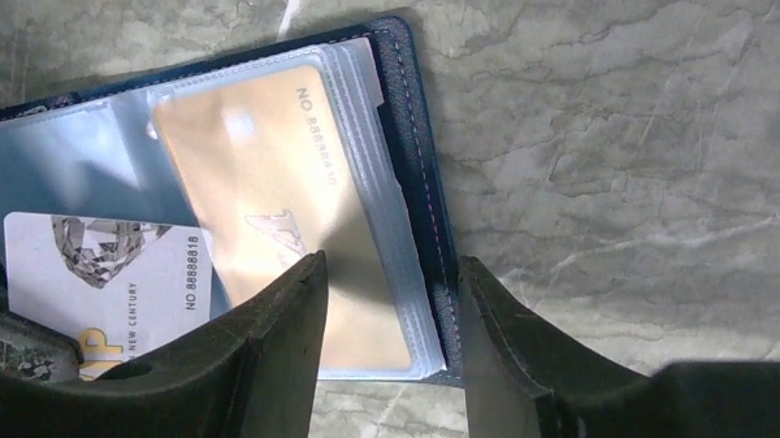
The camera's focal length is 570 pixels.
- distance, fingertips to the pale credit card at 108,277: 0.087 m
- L/R offset from the fingertips to the card holder at 403,111: right 0.004 m
- fingertip approach offset of the card holder at 403,111: 0.025 m
